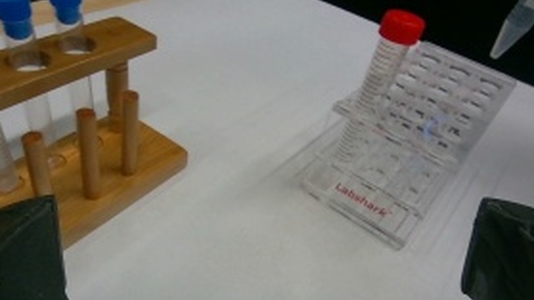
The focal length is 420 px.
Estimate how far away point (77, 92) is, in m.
0.24
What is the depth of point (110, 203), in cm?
24.5
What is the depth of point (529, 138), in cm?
40.1
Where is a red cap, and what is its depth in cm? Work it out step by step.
Pixel: (402, 23)
Edge pixels: (384, 21), (422, 34)
Apparent size = √((422 − 384)² + (34 − 21)²) = 40 px
Physical size ≈ 2.0 cm
Distance from the camera = focal length × physical size / apparent size = 420 × 2.0 / 40 = 21.0 cm
